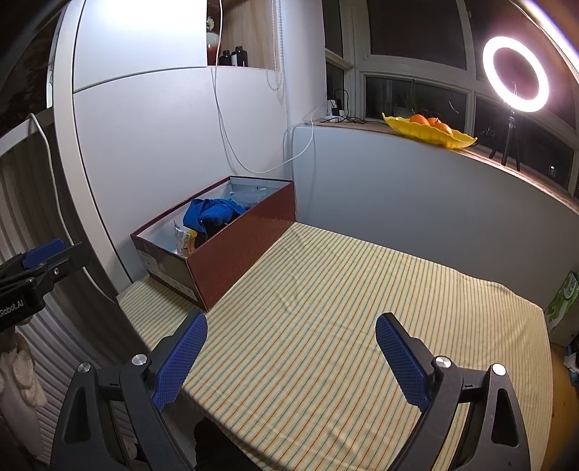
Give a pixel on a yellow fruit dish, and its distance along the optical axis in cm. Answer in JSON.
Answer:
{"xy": [429, 130], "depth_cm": 43.9}

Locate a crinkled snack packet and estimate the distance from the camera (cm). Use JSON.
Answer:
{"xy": [185, 239], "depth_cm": 34.8}

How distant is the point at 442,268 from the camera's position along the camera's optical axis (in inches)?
14.47

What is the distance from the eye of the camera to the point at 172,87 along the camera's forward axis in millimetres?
317

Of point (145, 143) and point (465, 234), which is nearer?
point (145, 143)

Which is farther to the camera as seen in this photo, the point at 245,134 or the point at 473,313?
the point at 245,134

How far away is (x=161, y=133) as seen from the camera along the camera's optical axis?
1.133ft

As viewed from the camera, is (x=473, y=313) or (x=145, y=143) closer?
(x=473, y=313)

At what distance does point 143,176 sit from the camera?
13.77 inches

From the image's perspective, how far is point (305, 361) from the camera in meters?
0.253

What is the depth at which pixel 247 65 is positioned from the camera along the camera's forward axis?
565mm

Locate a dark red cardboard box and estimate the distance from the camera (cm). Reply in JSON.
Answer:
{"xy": [239, 250], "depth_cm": 36.4}

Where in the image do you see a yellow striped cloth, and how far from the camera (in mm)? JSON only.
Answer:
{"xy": [362, 290], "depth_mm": 344}

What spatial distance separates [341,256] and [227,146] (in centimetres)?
38.8

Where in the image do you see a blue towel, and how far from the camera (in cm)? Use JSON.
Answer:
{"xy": [212, 214], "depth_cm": 34.4}

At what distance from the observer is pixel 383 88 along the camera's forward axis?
0.987m

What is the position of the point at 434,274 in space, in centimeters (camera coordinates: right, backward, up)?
(26.7, -35.7, -4.2)

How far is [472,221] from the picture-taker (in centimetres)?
49.7

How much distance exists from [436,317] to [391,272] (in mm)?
118

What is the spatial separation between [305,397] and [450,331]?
9.16 inches

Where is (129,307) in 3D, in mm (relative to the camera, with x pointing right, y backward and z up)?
(-305, -328, -103)

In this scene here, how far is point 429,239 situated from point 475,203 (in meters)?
0.196

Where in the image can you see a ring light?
(516,80)
